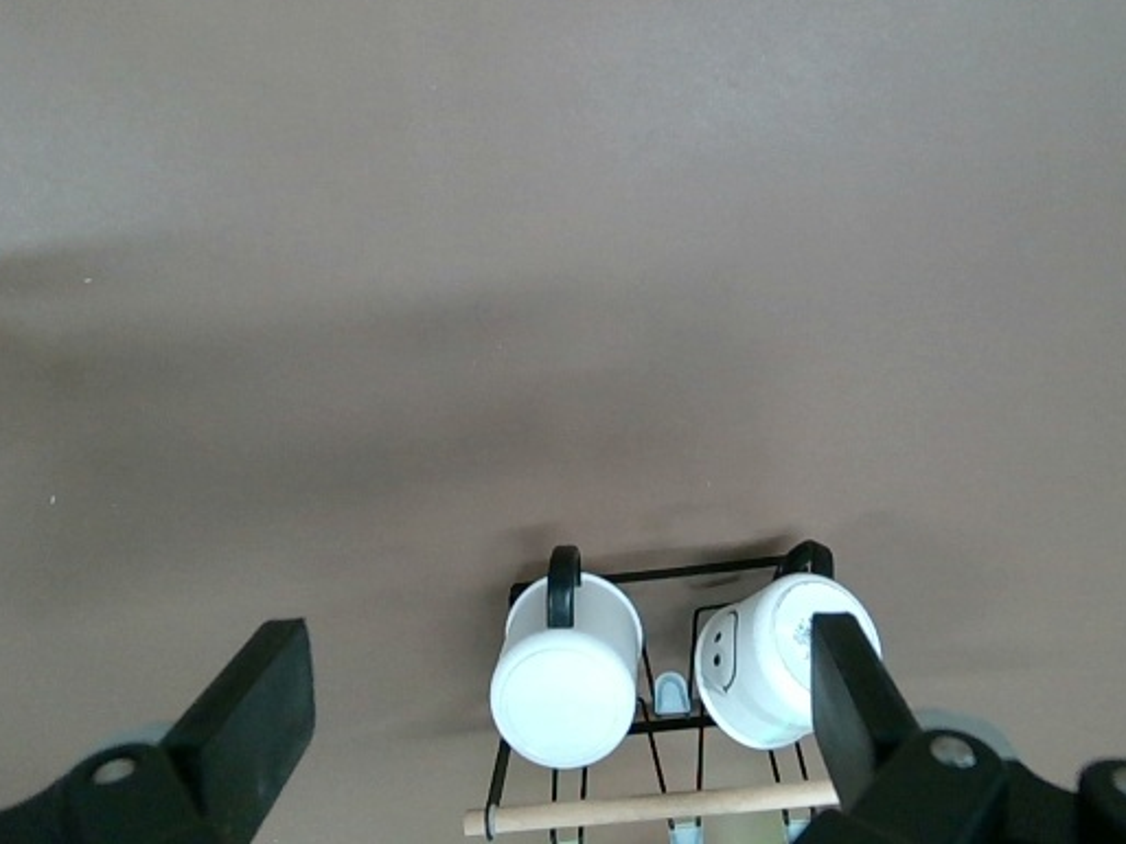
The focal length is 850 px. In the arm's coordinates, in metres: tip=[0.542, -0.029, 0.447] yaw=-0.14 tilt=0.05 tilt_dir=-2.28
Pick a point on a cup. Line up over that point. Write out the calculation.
Cup: at (566, 667)
Going straight down, the gripper lands at: (614, 305)
Error right in the image ≈ -0.028 m
Error up in the image ≈ -0.190 m
Image right, in the arm's axes = (cos(yaw), sin(yaw)) = (cos(-0.14), sin(-0.14)) = (0.990, -0.140)
Image up, in the arm's axes = (-sin(yaw), cos(yaw)) = (0.140, 0.990)
Move = error right * image right + error up * image up = -0.028 * (0.990, -0.140) + (-0.190) * (0.140, 0.990) = (-0.054, -0.184) m
New position = tip + move = (0.542, -0.029) + (-0.054, -0.184) = (0.488, -0.213) m
Distance to move = sqrt((-0.054)^2 + (-0.184)^2) = 0.192 m
Already lined up (within 0.02 m)? 0.192 >= 0.02, so no
